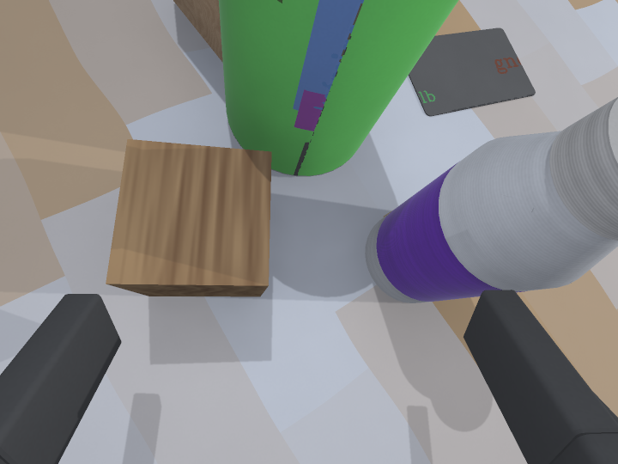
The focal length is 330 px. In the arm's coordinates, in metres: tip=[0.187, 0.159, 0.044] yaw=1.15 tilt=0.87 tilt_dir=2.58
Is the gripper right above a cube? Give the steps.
Cube: pixel (191, 221)
Where the gripper would land, going straight down: (274, 319)
Offset right in the picture ≈ -0.032 m
Offset up in the picture ≈ 0.030 m
Picture right, in the arm's axes = (cos(yaw), sin(yaw)) = (cos(1.15), sin(1.15)) = (0.408, 0.913)
Picture up, in the arm's axes = (-sin(yaw), cos(yaw)) = (-0.913, 0.408)
Move = offset right × picture right + offset up × picture up = -0.032 × (0.408, 0.913) + 0.030 × (-0.913, 0.408) = (-0.040, -0.017) m
Target = tip + move = (0.187, 0.159) + (-0.040, -0.017) = (0.147, 0.142) m
Length of the move = √((-0.040)² + (-0.017)²) = 0.043 m
Lined up (within 0.02 m)? 0.043 ≥ 0.02, so no
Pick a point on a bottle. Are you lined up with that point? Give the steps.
Bottle: pixel (505, 216)
Where the gripper would land, going straight down: (274, 319)
Offset right in the picture ≈ 0.049 m
Offset up in the picture ≈ 0.024 m
Picture right, in the arm's axes = (cos(yaw), sin(yaw)) = (cos(1.15), sin(1.15)) = (0.408, 0.913)
Picture up, in the arm's axes = (-sin(yaw), cos(yaw)) = (-0.913, 0.408)
Move = offset right × picture right + offset up × picture up = 0.049 × (0.408, 0.913) + 0.024 × (-0.913, 0.408) = (-0.002, 0.055) m
Target = tip + move = (0.187, 0.159) + (-0.002, 0.055) = (0.185, 0.214) m
Length of the move = √((-0.002)² + 0.055²) = 0.055 m
Lined up (within 0.02 m)? 0.055 ≥ 0.02, so no
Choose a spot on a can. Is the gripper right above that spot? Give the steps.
Can: pixel (318, 72)
Where the gripper would land, going straight down: (274, 319)
Offset right in the picture ≈ 0.004 m
Offset up in the picture ≈ 0.070 m
Picture right, in the arm's axes = (cos(yaw), sin(yaw)) = (cos(1.15), sin(1.15)) = (0.408, 0.913)
Picture up, in the arm's axes = (-sin(yaw), cos(yaw)) = (-0.913, 0.408)
Move = offset right × picture right + offset up × picture up = 0.004 × (0.408, 0.913) + 0.070 × (-0.913, 0.408) = (-0.062, 0.032) m
Target = tip + move = (0.187, 0.159) + (-0.062, 0.032) = (0.125, 0.191) m
Length of the move = √((-0.062)² + 0.032²) = 0.070 m
Lined up (within 0.02 m)? 0.070 ≥ 0.02, so no
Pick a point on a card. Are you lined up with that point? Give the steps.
Card: pixel (469, 72)
Where the gripper would land, going straight down: (274, 319)
Offset right in the picture ≈ 0.120 m
Offset up in the picture ≈ 0.150 m
Picture right, in the arm's axes = (cos(yaw), sin(yaw)) = (cos(1.15), sin(1.15)) = (0.408, 0.913)
Picture up, in the arm's axes = (-sin(yaw), cos(yaw)) = (-0.913, 0.408)
Move = offset right × picture right + offset up × picture up = 0.120 × (0.408, 0.913) + 0.150 × (-0.913, 0.408) = (-0.088, 0.171) m
Target = tip + move = (0.187, 0.159) + (-0.088, 0.171) = (0.099, 0.330) m
Length of the move = √((-0.088)² + 0.171²) = 0.192 m
Lined up (within 0.02 m)? 0.192 ≥ 0.02, so no
